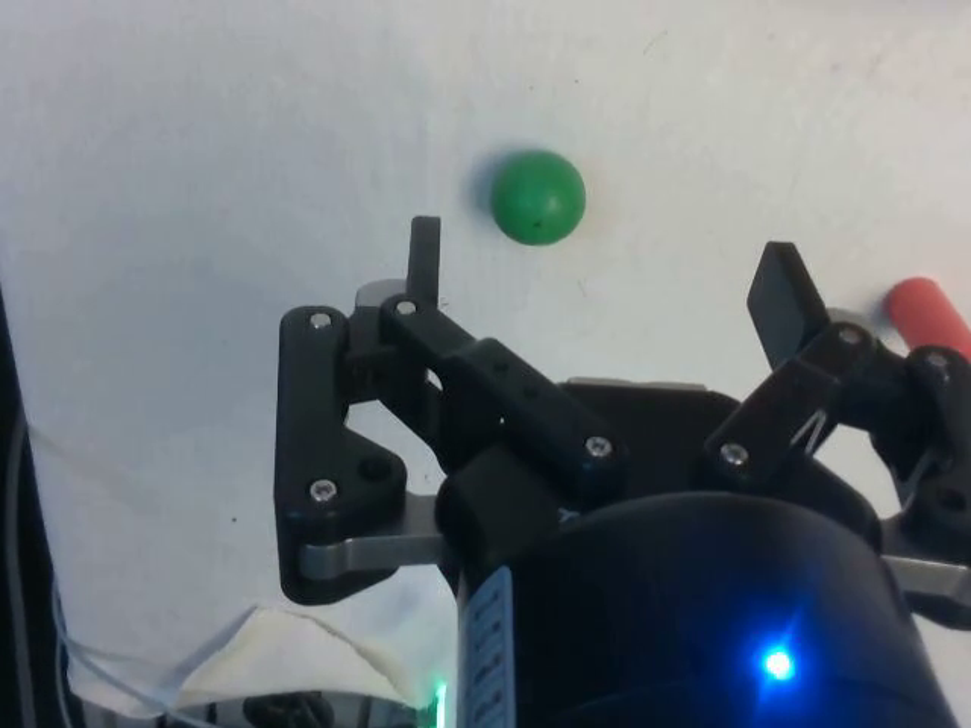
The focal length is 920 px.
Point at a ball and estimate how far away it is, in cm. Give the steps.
Location: (537, 196)
Endpoints: (490, 198), (584, 198)
Size in pixels = 584 - 490 = 94 px
Physical size ≈ 4.3 cm
Depth = focal length * physical size / size in pixels = 920 * 4.3 / 94 = 42.1 cm
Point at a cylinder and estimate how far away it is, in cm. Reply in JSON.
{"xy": [927, 316], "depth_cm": 46.0}
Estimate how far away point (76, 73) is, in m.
0.417
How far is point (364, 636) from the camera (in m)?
0.671
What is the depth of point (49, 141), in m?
0.437
